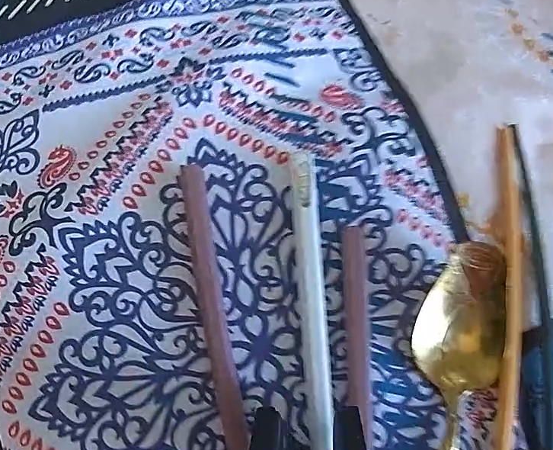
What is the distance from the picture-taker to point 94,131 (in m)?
0.16

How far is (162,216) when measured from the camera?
15.2 cm

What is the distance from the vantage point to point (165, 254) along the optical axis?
14.7cm

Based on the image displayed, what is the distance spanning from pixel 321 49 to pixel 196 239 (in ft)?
0.33

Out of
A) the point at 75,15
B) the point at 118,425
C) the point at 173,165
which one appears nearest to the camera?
the point at 118,425

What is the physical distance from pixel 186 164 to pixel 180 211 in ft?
0.06

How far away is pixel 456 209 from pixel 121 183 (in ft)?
0.39

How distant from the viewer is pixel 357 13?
0.20 m

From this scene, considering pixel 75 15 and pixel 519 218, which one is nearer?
pixel 519 218

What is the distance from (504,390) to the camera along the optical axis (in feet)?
0.44

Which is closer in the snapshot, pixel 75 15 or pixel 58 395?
pixel 58 395

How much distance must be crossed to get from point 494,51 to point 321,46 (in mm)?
88

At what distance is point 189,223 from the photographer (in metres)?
0.15

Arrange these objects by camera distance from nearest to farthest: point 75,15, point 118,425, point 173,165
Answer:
point 118,425 → point 173,165 → point 75,15

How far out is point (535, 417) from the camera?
0.437ft

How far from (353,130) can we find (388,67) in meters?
0.04

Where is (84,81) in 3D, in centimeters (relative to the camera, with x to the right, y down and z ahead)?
(-7.7, -6.0, 17.2)

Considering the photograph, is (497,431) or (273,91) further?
(273,91)

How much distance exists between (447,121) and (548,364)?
101mm

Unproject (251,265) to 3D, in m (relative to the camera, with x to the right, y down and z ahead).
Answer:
(-0.008, 0.013, 0.147)

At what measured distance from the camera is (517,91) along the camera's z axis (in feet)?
0.63

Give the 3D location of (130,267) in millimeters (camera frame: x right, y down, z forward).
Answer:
(-47, 12, 144)

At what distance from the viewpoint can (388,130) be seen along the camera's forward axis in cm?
17.1
